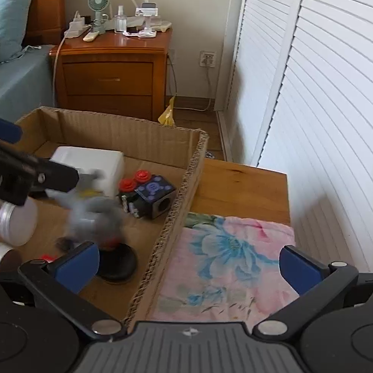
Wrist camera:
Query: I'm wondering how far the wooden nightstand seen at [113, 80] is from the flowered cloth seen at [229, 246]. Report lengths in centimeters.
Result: 96.0 cm
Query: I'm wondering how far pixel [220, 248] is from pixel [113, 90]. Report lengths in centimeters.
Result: 97.4 cm
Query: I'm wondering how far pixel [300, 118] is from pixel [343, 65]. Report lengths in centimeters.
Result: 17.4 cm
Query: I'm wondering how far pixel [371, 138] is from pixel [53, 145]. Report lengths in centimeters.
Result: 44.8 cm
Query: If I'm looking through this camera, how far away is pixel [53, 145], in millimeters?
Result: 390 mm
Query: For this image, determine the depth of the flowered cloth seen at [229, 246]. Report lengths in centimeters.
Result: 29.8 cm
